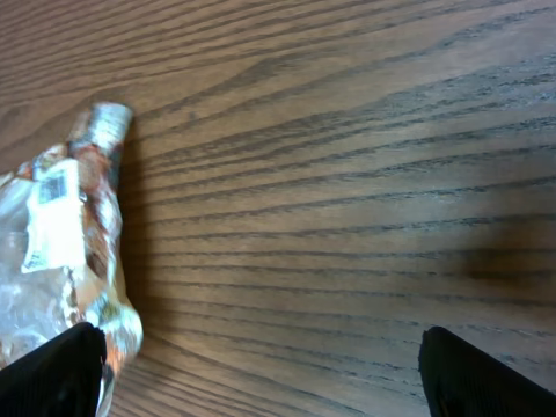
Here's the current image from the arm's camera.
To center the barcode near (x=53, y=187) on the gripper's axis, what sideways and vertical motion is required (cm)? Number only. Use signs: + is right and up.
-10.1, +0.8
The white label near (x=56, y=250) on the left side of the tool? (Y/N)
Y.
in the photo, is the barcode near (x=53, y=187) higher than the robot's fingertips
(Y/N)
Y.
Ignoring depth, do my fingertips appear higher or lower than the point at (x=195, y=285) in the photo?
Lower.
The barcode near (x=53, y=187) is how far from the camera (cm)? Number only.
17.3
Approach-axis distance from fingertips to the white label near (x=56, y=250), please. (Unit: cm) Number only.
7.4
